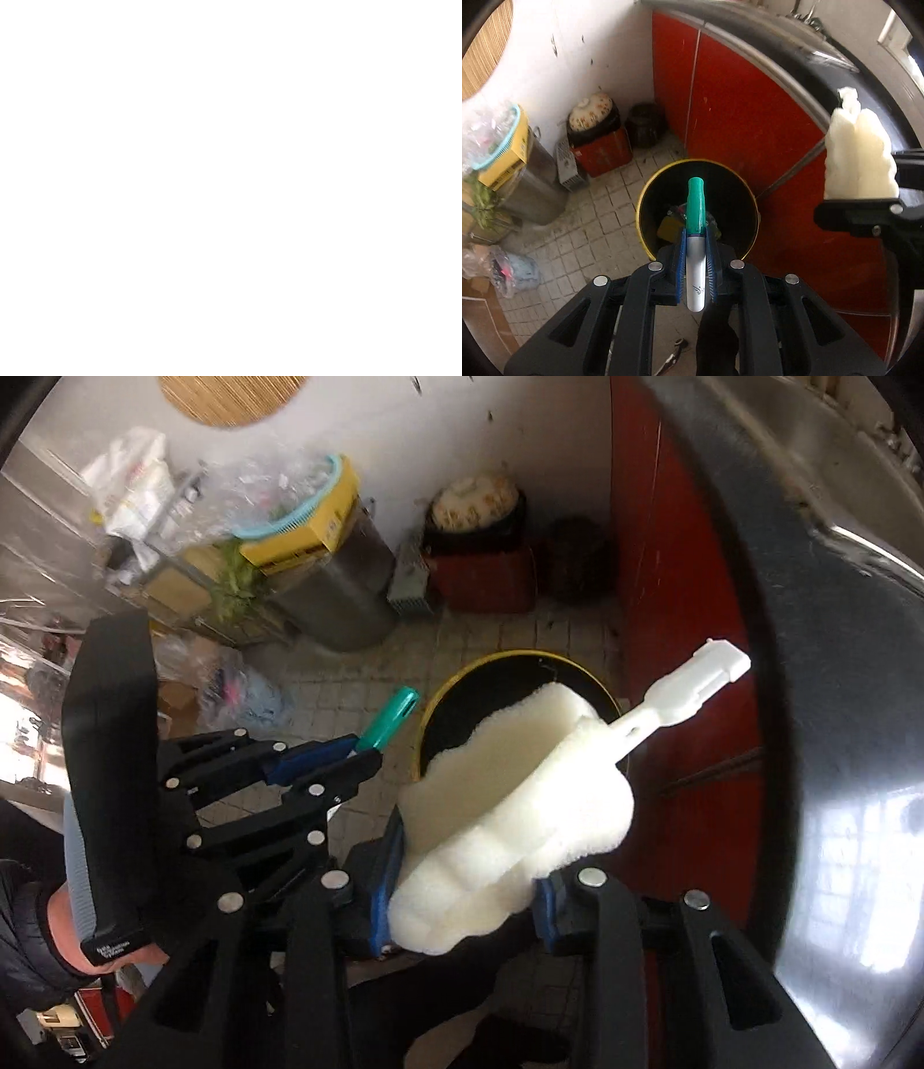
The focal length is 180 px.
| camera-to-green-capped marker at (695, 208) distance | 12.9 centimetres |
| the yellow-rimmed trash bin at (647, 199) / the green-capped marker at (695, 208) distance | 26.0 centimetres |
| true distance pixel (821, 156) to pixel (760, 88) | 16.5 centimetres |
| farther from viewpoint pixel (821, 156) vs the yellow-rimmed trash bin at (647, 199) | the yellow-rimmed trash bin at (647, 199) |
